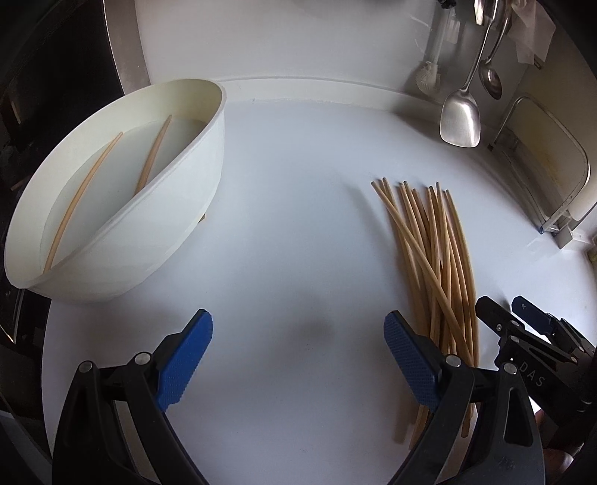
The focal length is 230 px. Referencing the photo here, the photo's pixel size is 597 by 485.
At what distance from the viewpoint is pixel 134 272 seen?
0.128 meters

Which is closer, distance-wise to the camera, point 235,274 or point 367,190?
point 235,274

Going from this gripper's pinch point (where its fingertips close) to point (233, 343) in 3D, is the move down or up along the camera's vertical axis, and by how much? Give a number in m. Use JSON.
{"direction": "down", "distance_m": 0.028}

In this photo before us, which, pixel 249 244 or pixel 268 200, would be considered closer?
pixel 249 244

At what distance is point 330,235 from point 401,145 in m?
0.191

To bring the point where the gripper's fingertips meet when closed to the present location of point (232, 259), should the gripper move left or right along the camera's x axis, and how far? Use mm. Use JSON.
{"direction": "left", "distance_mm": 50}

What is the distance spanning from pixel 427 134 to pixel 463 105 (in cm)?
8.6

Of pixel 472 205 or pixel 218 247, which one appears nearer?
pixel 218 247

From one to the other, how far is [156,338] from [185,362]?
0.082 meters

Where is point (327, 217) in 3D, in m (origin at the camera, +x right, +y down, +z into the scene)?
(0.025, -0.027, 0.194)

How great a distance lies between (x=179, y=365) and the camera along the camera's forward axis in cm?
7.2

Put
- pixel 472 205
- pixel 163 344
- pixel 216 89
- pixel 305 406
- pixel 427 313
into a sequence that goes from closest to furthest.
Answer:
pixel 163 344, pixel 305 406, pixel 427 313, pixel 216 89, pixel 472 205

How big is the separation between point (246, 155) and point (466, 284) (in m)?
0.260

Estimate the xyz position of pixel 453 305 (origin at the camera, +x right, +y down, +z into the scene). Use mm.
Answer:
(127, 46, 154)

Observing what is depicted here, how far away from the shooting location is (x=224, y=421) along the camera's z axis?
4.35 inches

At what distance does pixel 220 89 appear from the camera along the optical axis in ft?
0.535

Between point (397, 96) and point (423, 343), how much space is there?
0.385 meters

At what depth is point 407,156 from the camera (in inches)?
9.96

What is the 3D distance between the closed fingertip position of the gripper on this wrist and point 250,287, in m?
0.045

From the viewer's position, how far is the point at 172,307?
0.483ft

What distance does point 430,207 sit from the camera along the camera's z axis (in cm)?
19.7

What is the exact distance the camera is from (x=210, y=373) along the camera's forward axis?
4.98 inches

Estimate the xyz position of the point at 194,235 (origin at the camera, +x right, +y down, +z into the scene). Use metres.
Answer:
(-0.088, -0.011, 0.179)

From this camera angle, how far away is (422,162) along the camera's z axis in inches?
9.89

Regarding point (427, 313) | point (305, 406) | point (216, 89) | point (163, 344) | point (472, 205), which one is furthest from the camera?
point (472, 205)

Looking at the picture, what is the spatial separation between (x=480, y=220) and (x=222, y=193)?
11.34 inches

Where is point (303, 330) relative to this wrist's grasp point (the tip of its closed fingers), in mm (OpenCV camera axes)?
(3, 19, 15)
